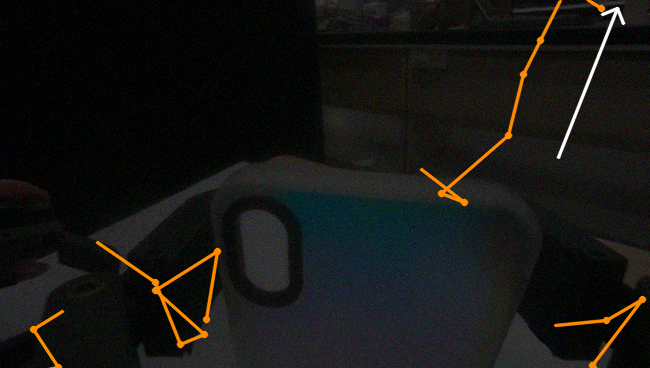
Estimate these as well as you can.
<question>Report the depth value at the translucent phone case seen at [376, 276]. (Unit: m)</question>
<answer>0.073 meters</answer>
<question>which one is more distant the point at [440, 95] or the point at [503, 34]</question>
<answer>the point at [440, 95]</answer>
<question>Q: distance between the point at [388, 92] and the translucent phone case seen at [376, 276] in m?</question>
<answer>1.765 meters</answer>
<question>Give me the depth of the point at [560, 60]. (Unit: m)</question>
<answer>1.240 meters</answer>
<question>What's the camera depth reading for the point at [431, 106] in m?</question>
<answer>1.637 meters</answer>
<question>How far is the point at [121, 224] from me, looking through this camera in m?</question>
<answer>0.476 meters</answer>
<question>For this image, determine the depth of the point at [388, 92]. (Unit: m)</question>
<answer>1.736 meters</answer>
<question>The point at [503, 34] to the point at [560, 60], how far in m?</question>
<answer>0.370 meters</answer>
